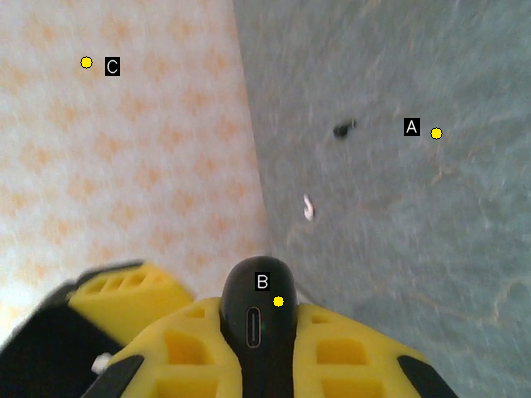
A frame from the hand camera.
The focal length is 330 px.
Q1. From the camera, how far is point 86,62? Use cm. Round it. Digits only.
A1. 61

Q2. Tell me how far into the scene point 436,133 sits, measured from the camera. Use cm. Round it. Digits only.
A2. 26

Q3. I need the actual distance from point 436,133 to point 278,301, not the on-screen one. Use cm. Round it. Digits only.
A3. 24

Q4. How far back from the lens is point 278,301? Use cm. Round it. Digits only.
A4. 8

